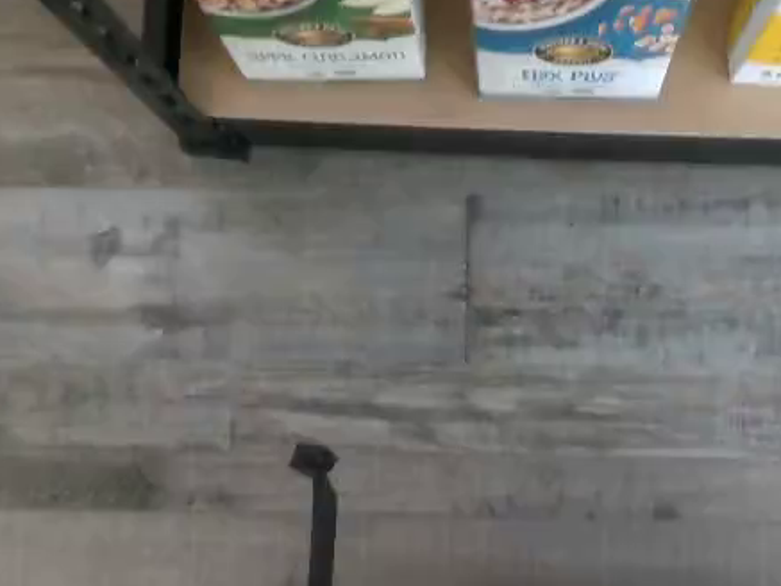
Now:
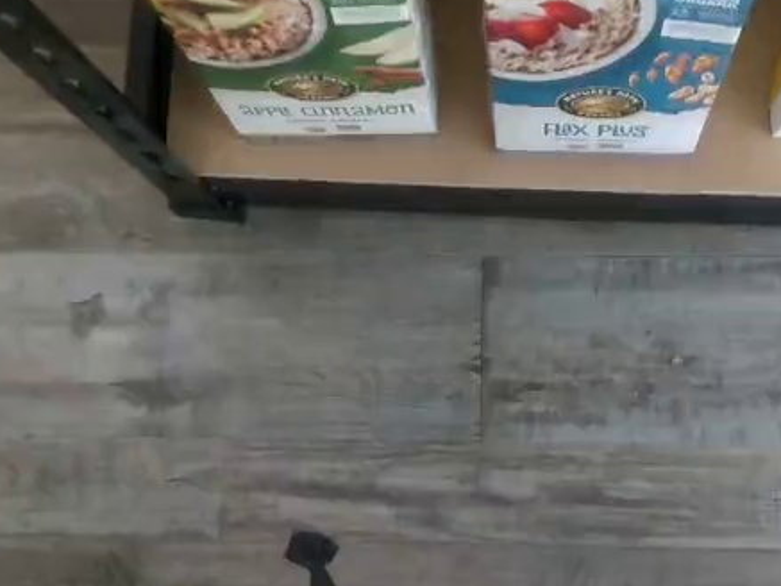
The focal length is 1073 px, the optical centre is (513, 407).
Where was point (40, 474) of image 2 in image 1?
[65, 392]
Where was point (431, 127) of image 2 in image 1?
[420, 72]
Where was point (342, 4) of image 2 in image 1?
out of view
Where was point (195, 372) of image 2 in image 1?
[205, 299]
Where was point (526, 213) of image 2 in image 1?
[507, 153]
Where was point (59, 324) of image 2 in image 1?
[80, 255]
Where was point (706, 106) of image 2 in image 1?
[668, 54]
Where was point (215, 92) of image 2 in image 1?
[225, 39]
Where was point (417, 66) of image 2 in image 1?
[408, 17]
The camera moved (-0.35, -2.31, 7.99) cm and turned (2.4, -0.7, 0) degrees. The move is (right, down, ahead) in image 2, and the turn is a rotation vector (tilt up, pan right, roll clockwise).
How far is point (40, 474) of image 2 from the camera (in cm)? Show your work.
Match in image 1: (65, 392)
Lens distortion: small
Without the rotation = (65, 392) rotated by (-2.4, 0.7, 0) degrees = (80, 437)
Disparity in x = 80 - 40 = 40 px
Pixels from centre = 80 - 513 = -433 px
Depth = (focal length * move right - pixels from centre * move ahead) / disparity = (1073 * (-0.35) - (-433) * 7.99) / 40 = (-375.55 - (-3459.67)) / 40 = 3084.12 / 40 = 77.1 cm
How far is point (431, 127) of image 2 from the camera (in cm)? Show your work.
Match in image 1: (420, 72)
Lens distortion: small
Without the rotation = (420, 72) rotated by (-2.4, 0.7, 0) degrees = (434, 121)
Disparity in y = 121 - 127 = -6 px, too small to triangulate
Estimated depth: about 67.3 cm
